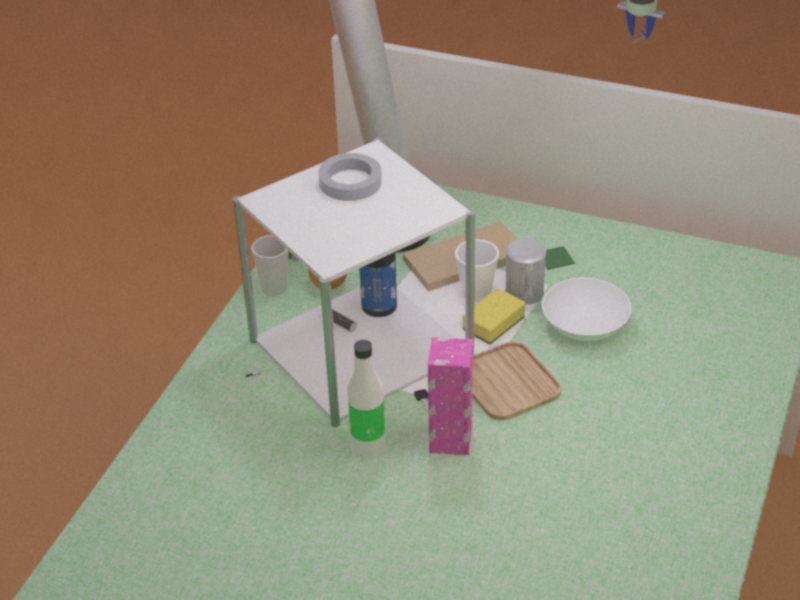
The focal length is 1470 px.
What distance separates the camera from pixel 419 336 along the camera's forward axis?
2719 millimetres

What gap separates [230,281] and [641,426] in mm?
1575

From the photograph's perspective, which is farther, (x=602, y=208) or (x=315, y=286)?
(x=602, y=208)

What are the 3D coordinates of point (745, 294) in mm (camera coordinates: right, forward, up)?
(658, 2801, 10)

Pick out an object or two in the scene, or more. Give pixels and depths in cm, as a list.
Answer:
- sponge [496,315]: 271.6 cm

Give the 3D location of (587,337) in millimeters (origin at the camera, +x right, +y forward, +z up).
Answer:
(339, 2661, -68)

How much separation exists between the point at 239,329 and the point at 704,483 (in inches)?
35.59

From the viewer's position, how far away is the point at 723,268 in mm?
2863

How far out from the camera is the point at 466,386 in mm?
2392

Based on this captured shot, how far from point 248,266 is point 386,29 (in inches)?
92.74

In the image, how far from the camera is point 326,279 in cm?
235.2

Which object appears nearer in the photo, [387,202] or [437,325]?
[387,202]

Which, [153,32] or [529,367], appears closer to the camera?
[529,367]

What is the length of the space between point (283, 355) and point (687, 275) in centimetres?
80.0

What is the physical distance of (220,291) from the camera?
3.803 m

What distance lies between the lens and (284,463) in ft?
8.183

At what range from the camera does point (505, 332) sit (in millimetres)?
2732

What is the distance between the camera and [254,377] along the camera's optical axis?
2660 millimetres
